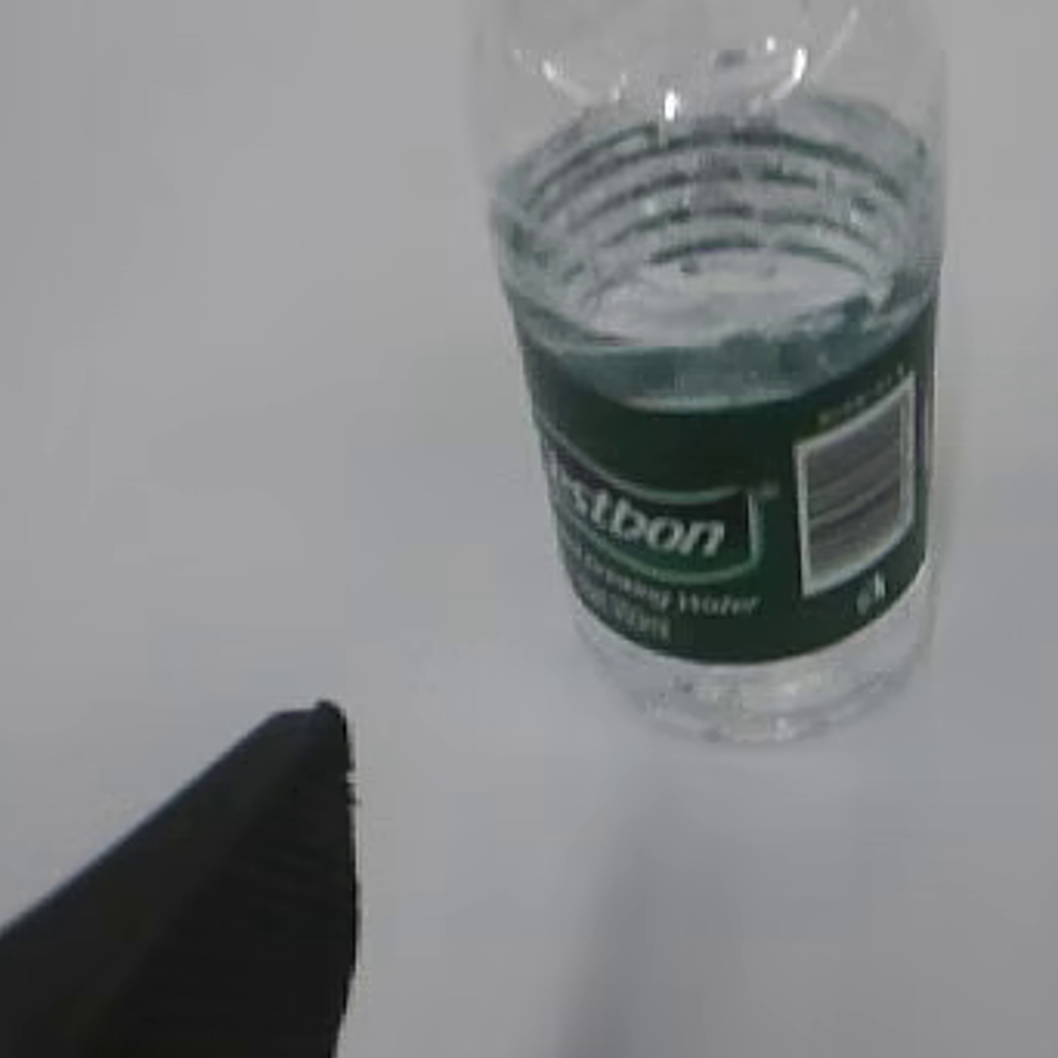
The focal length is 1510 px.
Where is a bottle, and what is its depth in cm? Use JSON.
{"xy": [774, 549], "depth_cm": 20.3}
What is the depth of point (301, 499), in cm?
28.9
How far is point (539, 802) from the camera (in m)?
0.235
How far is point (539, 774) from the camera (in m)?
0.239
